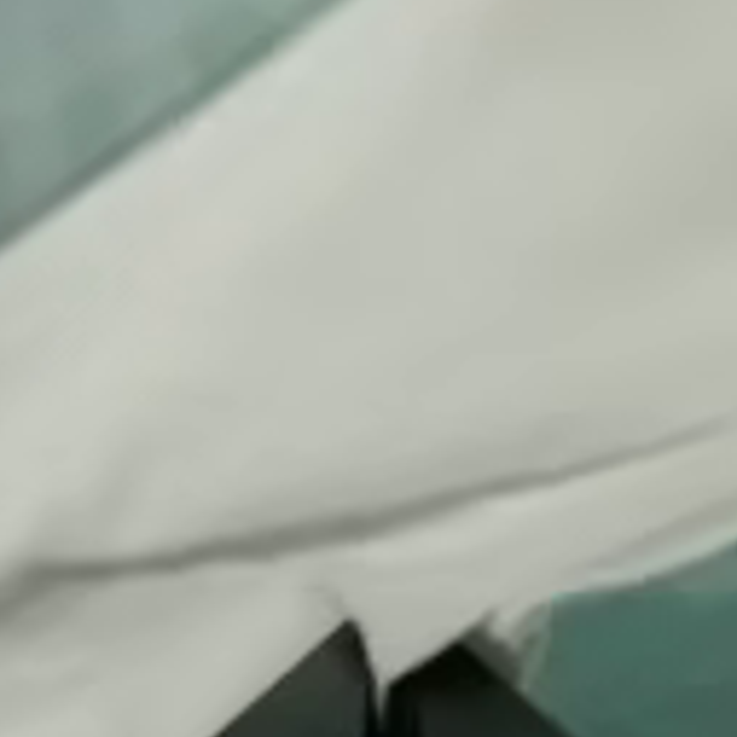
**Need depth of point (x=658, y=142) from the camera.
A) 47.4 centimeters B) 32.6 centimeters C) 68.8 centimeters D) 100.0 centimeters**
B)

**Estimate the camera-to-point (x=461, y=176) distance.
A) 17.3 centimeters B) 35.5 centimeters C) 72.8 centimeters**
B)

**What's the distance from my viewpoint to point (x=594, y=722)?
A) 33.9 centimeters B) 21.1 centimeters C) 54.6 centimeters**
A)

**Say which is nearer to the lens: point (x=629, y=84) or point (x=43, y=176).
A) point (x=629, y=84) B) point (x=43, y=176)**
A)

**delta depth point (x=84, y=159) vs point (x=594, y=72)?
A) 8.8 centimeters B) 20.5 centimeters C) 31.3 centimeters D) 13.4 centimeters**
D)

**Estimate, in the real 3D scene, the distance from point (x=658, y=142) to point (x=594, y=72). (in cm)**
2.5 centimeters.

